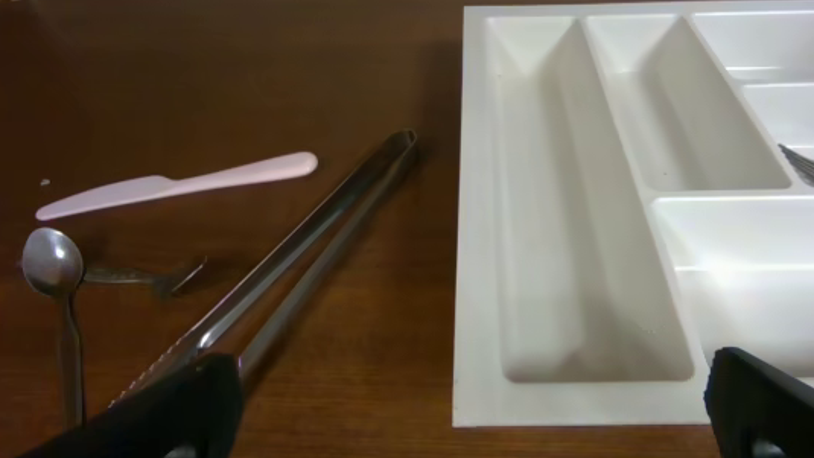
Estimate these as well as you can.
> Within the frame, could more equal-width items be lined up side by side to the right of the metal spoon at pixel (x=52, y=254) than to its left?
yes
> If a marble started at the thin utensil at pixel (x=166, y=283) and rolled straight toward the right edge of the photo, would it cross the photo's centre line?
yes
